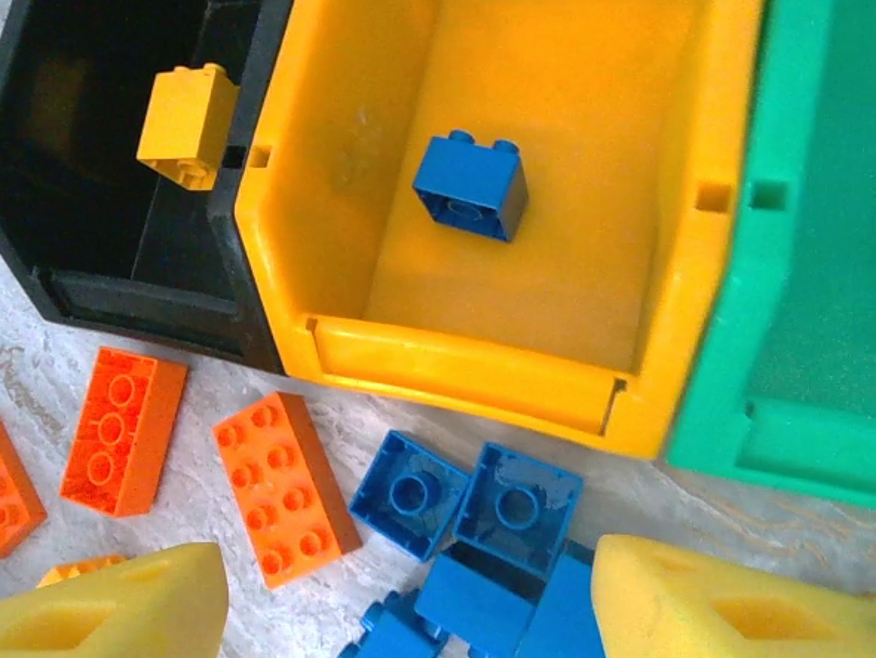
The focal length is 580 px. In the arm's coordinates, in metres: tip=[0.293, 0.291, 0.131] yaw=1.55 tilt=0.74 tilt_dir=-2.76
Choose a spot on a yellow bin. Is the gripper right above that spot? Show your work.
Yellow bin: at (446, 370)
Where the gripper would land: (511, 526)
Offset right in the image ≈ -0.012 m
Offset up in the image ≈ 0.047 m
Image right, in the arm's axes = (cos(yaw), sin(yaw)) = (cos(1.55), sin(1.55)) = (0.021, 1.000)
Image up, in the arm's axes = (-sin(yaw), cos(yaw)) = (-1.000, 0.021)
Move = offset right × image right + offset up × image up = -0.012 × (0.021, 1.000) + 0.047 × (-1.000, 0.021) = (-0.047, -0.011) m
New position = tip + move = (0.293, 0.291) + (-0.047, -0.011) = (0.246, 0.280) m
Length of the move = √((-0.047)² + (-0.011)²) = 0.048 m
Lined up (within 0.02 m)? 0.048 ≥ 0.02, so no
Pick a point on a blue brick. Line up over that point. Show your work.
Blue brick: at (471, 186)
Where the gripper would land: (511, 526)
Offset right in the image ≈ -0.003 m
Offset up in the image ≈ 0.107 m
Image right, in the arm's axes = (cos(yaw), sin(yaw)) = (cos(1.55), sin(1.55)) = (0.021, 1.000)
Image up, in the arm's axes = (-sin(yaw), cos(yaw)) = (-1.000, 0.021)
Move = offset right × image right + offset up × image up = -0.003 × (0.021, 1.000) + 0.107 × (-1.000, 0.021) = (-0.107, -0.001) m
New position = tip + move = (0.293, 0.291) + (-0.107, -0.001) = (0.186, 0.290) m
Length of the move = √((-0.107)² + (-0.001)²) = 0.107 m
Lined up already (within 0.02 m)? 0.107 ≥ 0.02, so no
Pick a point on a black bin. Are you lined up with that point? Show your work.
Black bin: at (135, 288)
Where the gripper would land: (511, 526)
Offset right in the image ≈ -0.127 m
Offset up in the image ≈ 0.084 m
Image right, in the arm's axes = (cos(yaw), sin(yaw)) = (cos(1.55), sin(1.55)) = (0.021, 1.000)
Image up, in the arm's axes = (-sin(yaw), cos(yaw)) = (-1.000, 0.021)
Move = offset right × image right + offset up × image up = -0.127 × (0.021, 1.000) + 0.084 × (-1.000, 0.021) = (-0.087, -0.125) m
New position = tip + move = (0.293, 0.291) + (-0.087, -0.125) = (0.206, 0.166) m
Length of the move = √((-0.087)² + (-0.125)²) = 0.152 m
Lined up (within 0.02 m)? 0.152 ≥ 0.02, so no
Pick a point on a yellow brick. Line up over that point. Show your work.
Yellow brick: at (189, 125)
Where the gripper would land: (511, 526)
Offset right in the image ≈ -0.114 m
Offset up in the image ≈ 0.154 m
Image right, in the arm's axes = (cos(yaw), sin(yaw)) = (cos(1.55), sin(1.55)) = (0.021, 1.000)
Image up, in the arm's axes = (-sin(yaw), cos(yaw)) = (-1.000, 0.021)
Move = offset right × image right + offset up × image up = -0.114 × (0.021, 1.000) + 0.154 × (-1.000, 0.021) = (-0.156, -0.111) m
New position = tip + move = (0.293, 0.291) + (-0.156, -0.111) = (0.137, 0.180) m
Length of the move = √((-0.156)² + (-0.111)²) = 0.191 m
Lined up already (within 0.02 m)? 0.191 ≥ 0.02, so no
